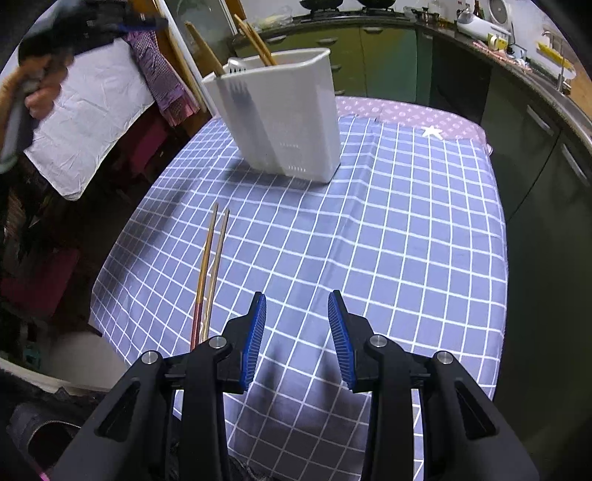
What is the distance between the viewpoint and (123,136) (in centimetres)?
89.9

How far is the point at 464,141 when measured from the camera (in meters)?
0.268

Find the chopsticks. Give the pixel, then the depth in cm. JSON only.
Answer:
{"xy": [215, 266], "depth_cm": 25.9}

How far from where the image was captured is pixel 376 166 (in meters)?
0.278

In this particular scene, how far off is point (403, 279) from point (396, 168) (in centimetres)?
15.3

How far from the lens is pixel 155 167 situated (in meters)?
1.235

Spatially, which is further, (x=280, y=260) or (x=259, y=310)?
(x=280, y=260)

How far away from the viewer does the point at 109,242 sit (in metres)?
1.333

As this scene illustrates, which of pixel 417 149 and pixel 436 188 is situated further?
pixel 417 149

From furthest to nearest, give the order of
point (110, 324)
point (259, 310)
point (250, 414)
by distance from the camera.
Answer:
point (110, 324)
point (250, 414)
point (259, 310)

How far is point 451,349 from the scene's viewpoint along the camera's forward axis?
6.09 inches

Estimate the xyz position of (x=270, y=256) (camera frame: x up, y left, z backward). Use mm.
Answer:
(-14, 25, -248)

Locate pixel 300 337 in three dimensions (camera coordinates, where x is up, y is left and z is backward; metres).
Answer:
(-0.086, -0.006, -0.198)

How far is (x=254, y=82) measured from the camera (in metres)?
0.178

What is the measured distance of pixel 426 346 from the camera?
16.4cm

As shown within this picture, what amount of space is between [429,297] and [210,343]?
0.635ft

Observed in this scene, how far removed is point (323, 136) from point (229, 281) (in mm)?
186

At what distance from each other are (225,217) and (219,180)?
0.085 meters
